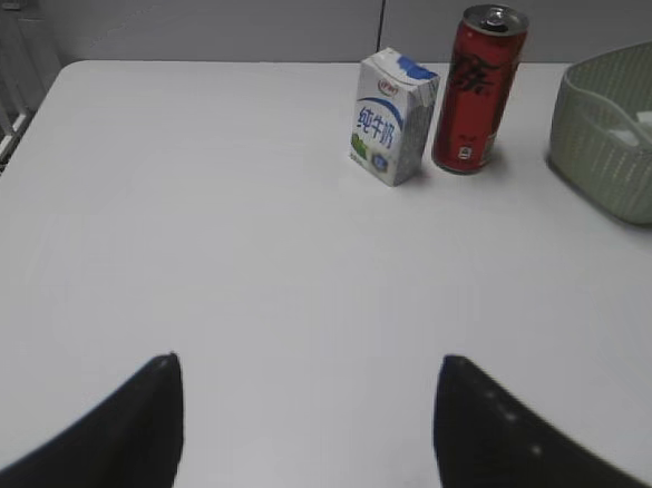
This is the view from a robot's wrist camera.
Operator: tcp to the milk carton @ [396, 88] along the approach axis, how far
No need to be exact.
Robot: Estimated 36 cm.
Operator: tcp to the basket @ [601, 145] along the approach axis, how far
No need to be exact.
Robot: Estimated 36 cm.
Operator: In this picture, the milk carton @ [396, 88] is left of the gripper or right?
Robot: Right, no doubt.
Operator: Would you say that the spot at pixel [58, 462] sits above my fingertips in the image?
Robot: No.
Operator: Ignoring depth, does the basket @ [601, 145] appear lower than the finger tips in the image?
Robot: No.
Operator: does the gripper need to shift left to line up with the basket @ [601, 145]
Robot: No
